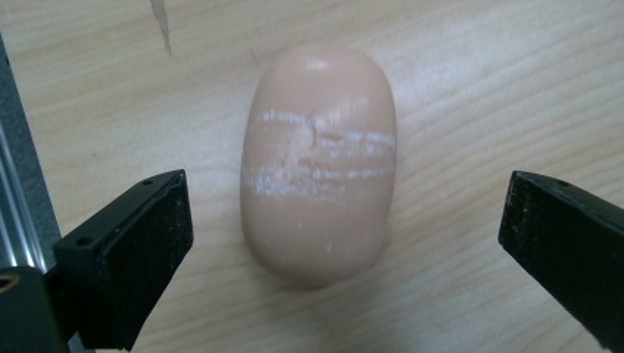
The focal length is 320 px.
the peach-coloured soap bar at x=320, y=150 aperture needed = 54 millimetres
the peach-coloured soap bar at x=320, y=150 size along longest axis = 92 millimetres
